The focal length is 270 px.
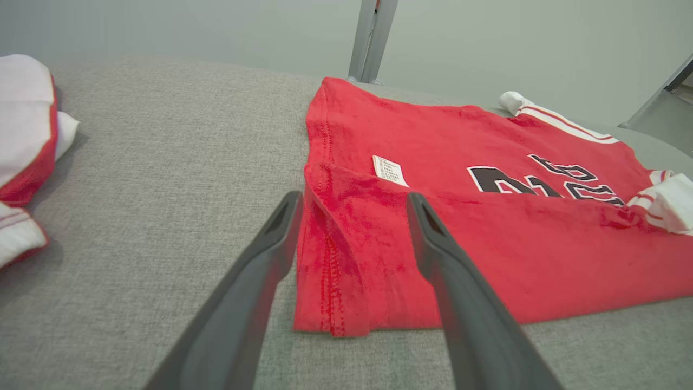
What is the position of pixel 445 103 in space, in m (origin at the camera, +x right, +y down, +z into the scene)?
(0.128, -0.106, 0.337)

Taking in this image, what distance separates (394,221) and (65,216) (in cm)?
18.7

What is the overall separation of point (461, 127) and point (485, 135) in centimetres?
2.6

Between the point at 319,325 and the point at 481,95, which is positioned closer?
the point at 319,325

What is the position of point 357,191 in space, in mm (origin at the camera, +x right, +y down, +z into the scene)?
(7, 3, 168)

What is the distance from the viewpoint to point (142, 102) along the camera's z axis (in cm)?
22.1

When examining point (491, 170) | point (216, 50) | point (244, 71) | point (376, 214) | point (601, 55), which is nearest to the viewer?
point (376, 214)

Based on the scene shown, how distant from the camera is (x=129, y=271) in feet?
0.414

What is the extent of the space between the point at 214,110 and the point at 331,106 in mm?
102

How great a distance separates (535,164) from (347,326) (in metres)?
0.238

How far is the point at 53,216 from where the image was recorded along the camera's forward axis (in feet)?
0.450

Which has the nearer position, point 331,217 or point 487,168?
point 331,217

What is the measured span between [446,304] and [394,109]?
0.239m

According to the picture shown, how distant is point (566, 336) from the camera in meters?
0.144

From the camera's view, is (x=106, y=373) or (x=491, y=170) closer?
(x=106, y=373)

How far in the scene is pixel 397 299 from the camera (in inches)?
5.33

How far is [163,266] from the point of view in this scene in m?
0.131

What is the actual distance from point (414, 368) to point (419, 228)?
78 mm

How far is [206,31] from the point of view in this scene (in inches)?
21.19

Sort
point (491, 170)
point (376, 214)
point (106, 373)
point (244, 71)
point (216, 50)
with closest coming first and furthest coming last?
1. point (106, 373)
2. point (376, 214)
3. point (491, 170)
4. point (244, 71)
5. point (216, 50)

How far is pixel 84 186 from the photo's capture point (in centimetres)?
15.3

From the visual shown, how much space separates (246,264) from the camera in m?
0.073

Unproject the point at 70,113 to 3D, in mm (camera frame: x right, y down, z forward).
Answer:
(-216, -58, 197)
